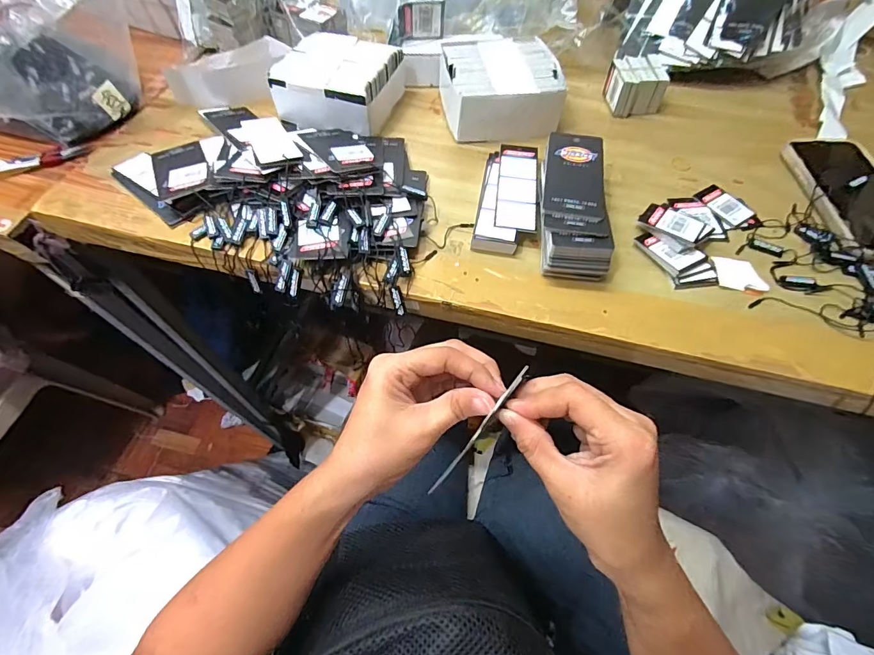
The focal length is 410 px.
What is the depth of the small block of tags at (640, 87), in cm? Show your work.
Edge pixels: (603, 87), (667, 87)
True size ≈ 7.3 cm
Size in pixels = 667 − 603 = 64 px
Depth = focal length × true size / size in pixels = 410 × 7.3 / 64 = 46.8 cm
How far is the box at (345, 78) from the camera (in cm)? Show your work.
Edge pixels: (267, 82), (405, 82)
True size ≈ 15.3 cm
Size in pixels = 405 − 267 = 138 px
Depth = focal length × true size / size in pixels = 410 × 15.3 / 138 = 45.5 cm
